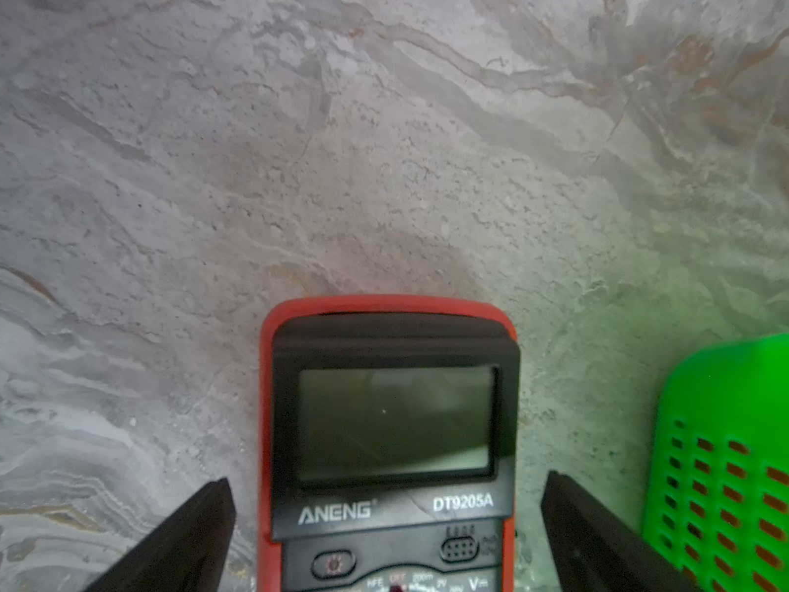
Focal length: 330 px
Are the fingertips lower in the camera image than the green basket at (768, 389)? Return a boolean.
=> True.
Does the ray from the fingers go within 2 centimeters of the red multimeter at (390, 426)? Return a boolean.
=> True
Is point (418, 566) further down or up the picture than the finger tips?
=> Down.
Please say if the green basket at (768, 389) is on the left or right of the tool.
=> right
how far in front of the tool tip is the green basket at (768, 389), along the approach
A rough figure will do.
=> 2 centimeters.
